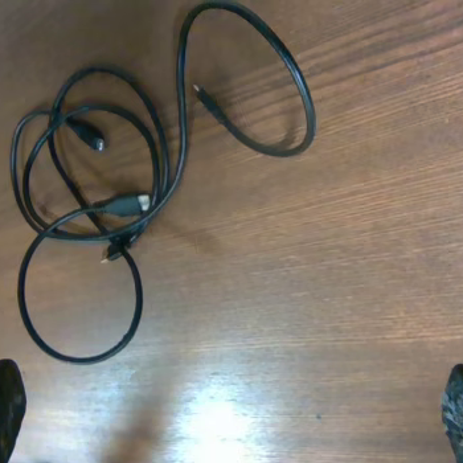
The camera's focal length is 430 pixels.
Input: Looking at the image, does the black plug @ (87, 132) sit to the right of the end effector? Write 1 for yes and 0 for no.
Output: 0
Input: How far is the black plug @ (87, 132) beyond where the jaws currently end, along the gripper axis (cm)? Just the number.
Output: 32.6
